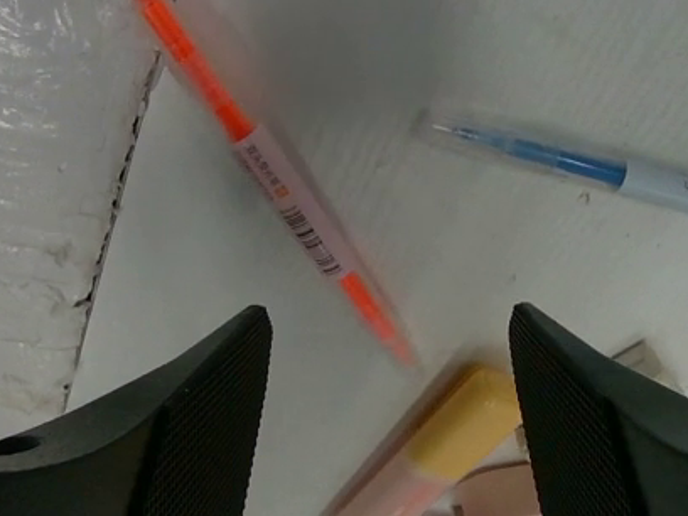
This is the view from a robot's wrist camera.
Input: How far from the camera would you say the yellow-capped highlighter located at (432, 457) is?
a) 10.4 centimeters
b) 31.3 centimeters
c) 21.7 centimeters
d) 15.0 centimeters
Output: c
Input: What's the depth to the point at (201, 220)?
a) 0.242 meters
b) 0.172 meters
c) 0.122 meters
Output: b
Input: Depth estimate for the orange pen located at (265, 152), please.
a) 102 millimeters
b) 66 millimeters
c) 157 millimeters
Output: c
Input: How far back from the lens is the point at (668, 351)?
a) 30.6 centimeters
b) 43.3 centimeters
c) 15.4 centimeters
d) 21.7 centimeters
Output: d
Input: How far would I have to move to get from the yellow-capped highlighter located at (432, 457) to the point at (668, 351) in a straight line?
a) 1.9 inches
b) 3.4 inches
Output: b
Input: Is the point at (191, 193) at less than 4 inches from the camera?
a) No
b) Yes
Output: a
